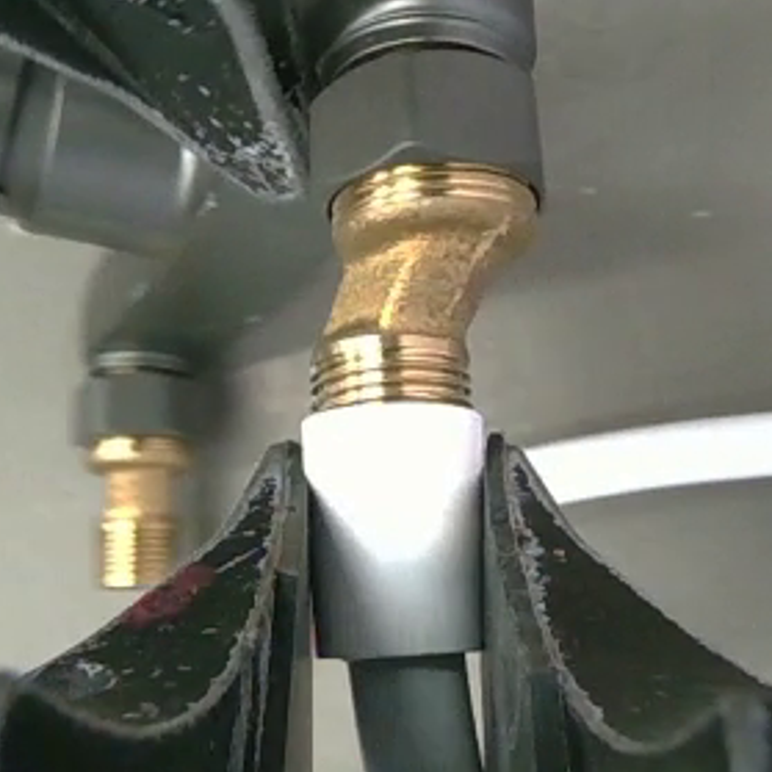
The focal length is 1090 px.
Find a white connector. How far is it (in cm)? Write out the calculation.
Location: (391, 552)
Edges: (394, 402), (394, 657)
Size in the image = 657 − 402 = 255 px
True size ≈ 2.9 cm
Distance from the camera = focal length × true size / size in the image = 1090 × 2.9 / 255 = 12.4 cm
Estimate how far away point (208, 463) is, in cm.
27.6
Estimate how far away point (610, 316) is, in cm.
26.0
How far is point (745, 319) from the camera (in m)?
0.254
